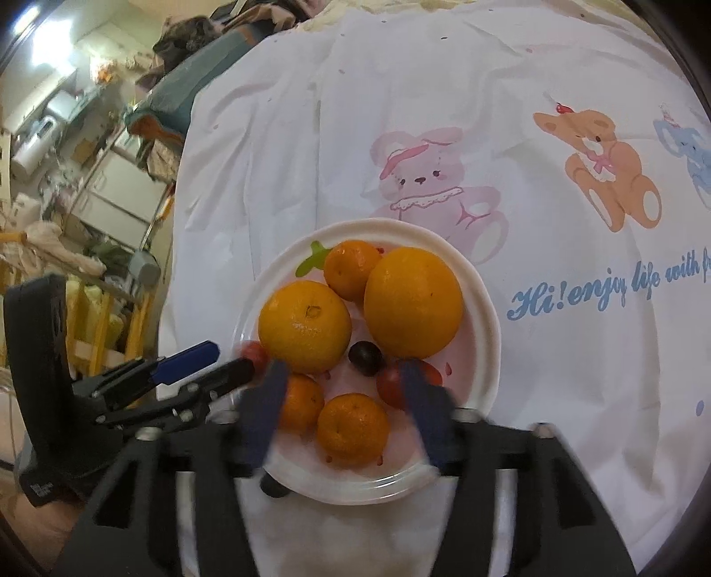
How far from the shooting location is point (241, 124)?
0.351 m

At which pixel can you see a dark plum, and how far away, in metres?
(365, 357), 0.168 metres

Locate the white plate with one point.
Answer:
[482,311]

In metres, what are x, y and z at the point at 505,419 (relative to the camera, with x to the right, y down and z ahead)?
(0.089, 0.069, 0.121)

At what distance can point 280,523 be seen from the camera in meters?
0.156

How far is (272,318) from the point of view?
0.544 feet

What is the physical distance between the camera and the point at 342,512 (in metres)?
0.145

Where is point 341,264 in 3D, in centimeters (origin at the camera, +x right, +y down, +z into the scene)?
(-0.2, -2.0, 18.1)

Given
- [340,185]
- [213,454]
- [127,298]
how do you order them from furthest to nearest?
[127,298] > [340,185] > [213,454]

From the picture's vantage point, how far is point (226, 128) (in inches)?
13.67

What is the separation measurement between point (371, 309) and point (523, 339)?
92 mm

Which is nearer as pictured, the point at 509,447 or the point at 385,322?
the point at 509,447

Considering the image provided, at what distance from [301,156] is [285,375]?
0.252 metres

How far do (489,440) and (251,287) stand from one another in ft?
0.677

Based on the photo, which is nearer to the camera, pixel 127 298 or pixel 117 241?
pixel 127 298

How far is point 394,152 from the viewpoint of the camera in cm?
22.5

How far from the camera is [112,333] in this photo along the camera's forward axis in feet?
4.035

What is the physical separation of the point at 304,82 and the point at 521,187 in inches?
15.44

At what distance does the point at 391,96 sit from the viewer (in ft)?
0.835
